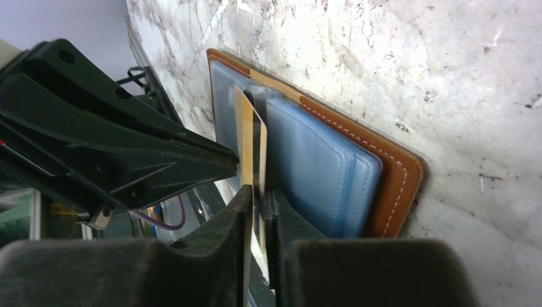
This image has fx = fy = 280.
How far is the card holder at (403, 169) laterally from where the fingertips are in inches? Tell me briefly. Maybe 1.8 inches right.
